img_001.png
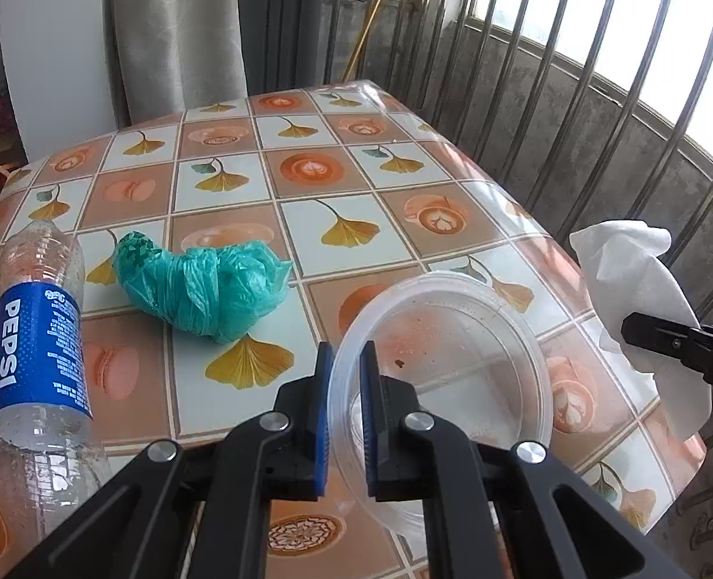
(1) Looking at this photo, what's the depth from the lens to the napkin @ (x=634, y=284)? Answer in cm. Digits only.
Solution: 16.0
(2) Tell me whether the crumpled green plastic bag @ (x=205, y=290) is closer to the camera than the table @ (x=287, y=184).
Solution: yes
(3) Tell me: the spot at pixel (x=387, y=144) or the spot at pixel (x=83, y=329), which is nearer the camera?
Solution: spot at pixel (x=83, y=329)
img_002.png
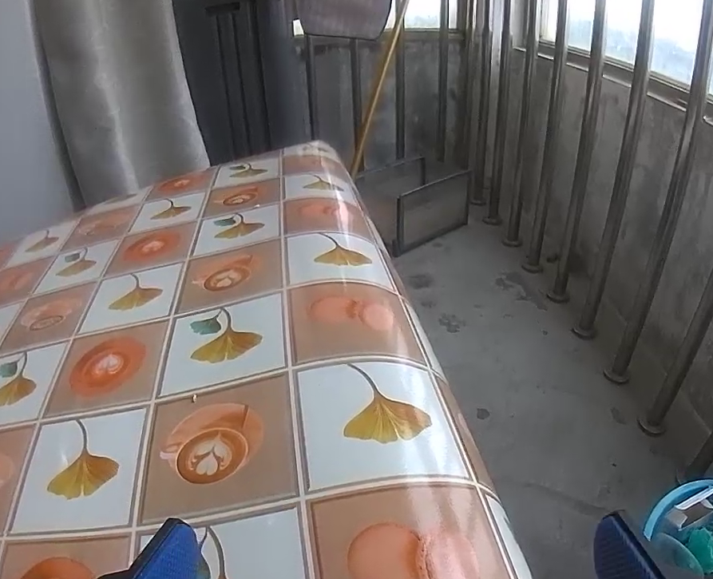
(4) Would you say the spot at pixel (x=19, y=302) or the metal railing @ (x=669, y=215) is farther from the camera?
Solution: metal railing @ (x=669, y=215)
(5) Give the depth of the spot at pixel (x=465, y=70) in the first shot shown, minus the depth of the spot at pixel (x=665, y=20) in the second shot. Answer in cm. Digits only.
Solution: 44.2
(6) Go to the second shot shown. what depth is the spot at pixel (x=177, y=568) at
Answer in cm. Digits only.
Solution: 8.9
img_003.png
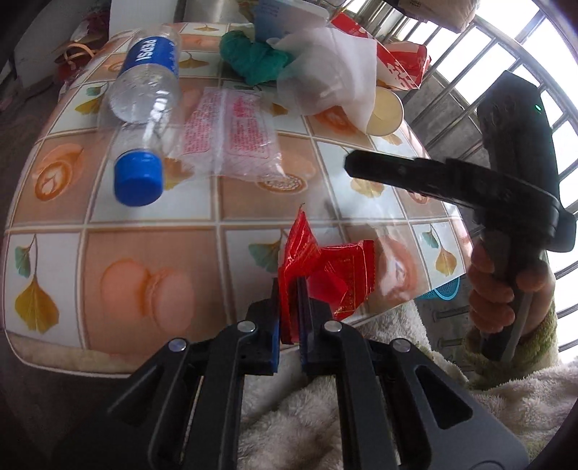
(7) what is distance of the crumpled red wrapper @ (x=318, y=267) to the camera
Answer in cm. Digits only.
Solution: 13.4
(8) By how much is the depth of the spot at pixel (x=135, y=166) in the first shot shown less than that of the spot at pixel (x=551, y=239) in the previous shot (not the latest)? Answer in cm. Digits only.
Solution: 93.0
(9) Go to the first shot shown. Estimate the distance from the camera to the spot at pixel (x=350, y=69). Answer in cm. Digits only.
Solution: 110.5
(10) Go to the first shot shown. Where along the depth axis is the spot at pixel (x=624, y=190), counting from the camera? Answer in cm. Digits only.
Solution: 78.9
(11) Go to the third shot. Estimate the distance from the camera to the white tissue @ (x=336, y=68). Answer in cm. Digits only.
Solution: 17.9
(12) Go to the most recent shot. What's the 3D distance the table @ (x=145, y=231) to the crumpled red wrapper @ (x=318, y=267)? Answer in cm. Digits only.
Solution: 11.2
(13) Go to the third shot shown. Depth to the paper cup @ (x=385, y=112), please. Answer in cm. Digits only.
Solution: 23.6
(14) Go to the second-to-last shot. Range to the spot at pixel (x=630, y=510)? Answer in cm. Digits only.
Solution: 67.5
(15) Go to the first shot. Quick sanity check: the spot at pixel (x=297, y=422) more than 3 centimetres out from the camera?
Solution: yes
